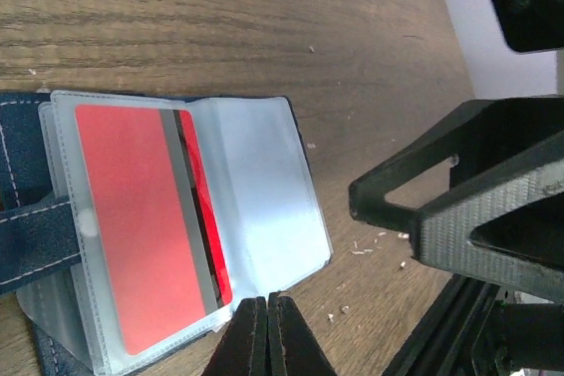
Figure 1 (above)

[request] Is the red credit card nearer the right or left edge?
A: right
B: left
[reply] B
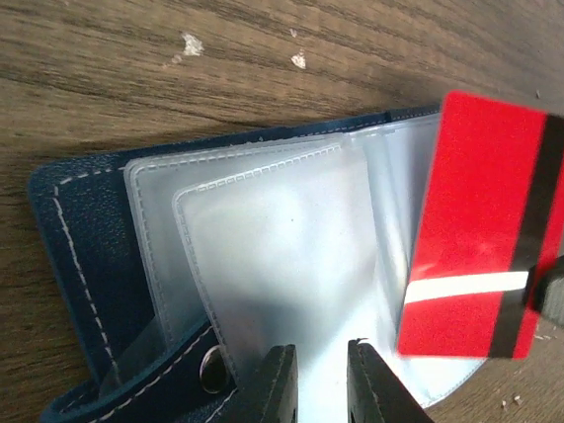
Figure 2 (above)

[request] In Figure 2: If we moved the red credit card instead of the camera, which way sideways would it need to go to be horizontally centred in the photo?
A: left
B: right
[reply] A
